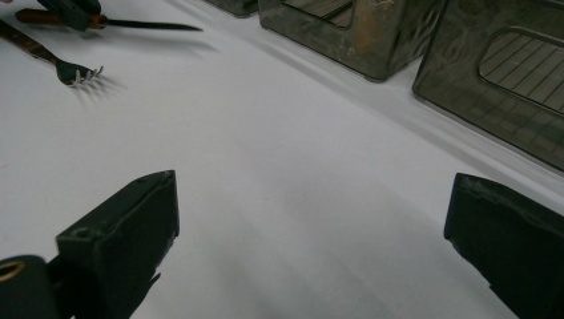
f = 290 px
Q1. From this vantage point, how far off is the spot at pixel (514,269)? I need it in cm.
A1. Looks like 6.8 centimetres.

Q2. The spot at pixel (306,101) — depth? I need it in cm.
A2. Depth: 21.2 centimetres.

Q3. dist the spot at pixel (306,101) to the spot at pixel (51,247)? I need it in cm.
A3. Roughly 17.3 centimetres.

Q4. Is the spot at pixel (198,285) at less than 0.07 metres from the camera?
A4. No.

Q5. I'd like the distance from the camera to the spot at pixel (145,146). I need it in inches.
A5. I'd estimate 7.4 inches.

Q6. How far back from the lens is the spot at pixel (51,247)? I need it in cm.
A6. About 14.2 centimetres.

